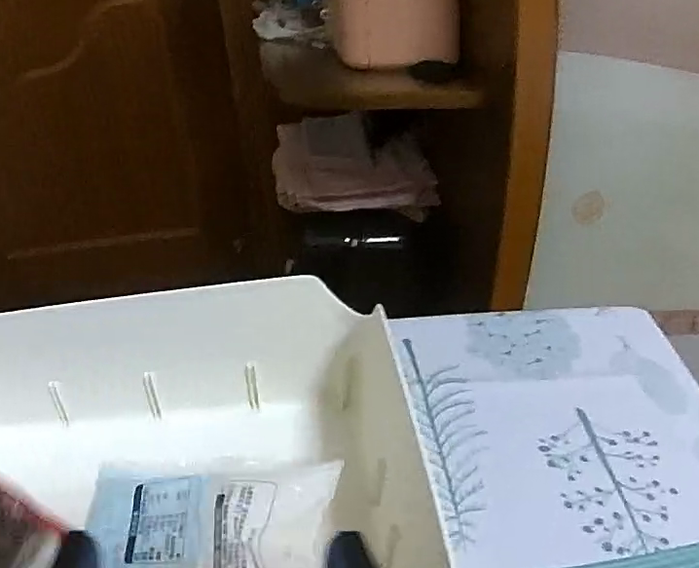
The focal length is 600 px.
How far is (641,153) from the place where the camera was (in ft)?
2.573

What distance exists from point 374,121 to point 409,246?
1.091 feet

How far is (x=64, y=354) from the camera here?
306mm

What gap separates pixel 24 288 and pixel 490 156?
4.263ft

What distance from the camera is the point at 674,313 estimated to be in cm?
96.6

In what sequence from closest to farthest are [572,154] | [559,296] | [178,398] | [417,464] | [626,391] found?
[417,464], [178,398], [626,391], [572,154], [559,296]

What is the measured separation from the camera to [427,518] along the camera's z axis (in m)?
0.200

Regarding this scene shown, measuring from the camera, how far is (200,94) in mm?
1289

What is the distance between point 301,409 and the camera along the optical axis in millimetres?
347

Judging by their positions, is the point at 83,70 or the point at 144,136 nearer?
the point at 83,70

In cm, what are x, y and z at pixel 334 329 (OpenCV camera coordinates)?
(-0.8, 2.5, 32.6)

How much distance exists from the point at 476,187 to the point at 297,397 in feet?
2.037

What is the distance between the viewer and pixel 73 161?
1319mm

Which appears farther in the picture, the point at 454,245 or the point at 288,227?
the point at 288,227

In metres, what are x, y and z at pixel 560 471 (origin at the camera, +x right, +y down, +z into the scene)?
(0.125, 0.100, 0.317)

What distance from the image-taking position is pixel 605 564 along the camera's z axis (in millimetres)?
266

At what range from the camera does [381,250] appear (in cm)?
108.6

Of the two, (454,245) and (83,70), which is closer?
(454,245)

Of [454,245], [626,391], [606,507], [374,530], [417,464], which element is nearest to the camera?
[417,464]

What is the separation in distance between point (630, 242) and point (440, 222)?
1.136 feet

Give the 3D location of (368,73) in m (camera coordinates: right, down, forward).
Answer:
(0.039, -0.309, 0.840)

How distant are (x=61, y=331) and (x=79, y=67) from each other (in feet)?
3.721

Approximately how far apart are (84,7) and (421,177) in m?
0.807
